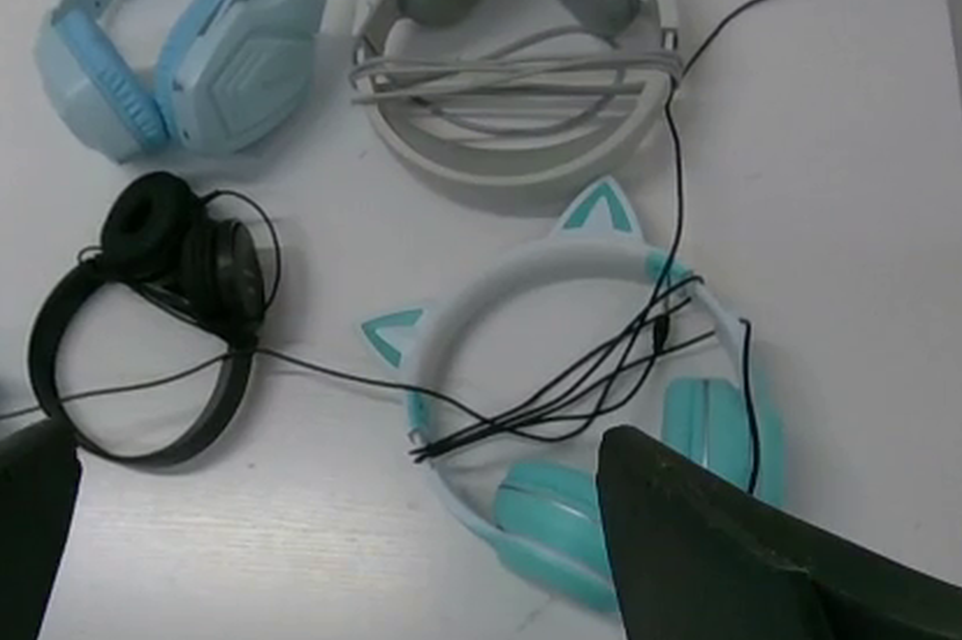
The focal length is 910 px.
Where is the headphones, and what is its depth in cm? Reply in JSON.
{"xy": [232, 73], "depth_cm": 53.8}
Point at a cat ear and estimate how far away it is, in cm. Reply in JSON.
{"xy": [603, 207], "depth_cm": 51.4}
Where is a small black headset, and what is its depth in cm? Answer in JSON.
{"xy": [191, 263], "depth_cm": 51.4}
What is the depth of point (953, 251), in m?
0.49
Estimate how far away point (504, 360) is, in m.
0.52
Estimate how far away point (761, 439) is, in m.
0.43
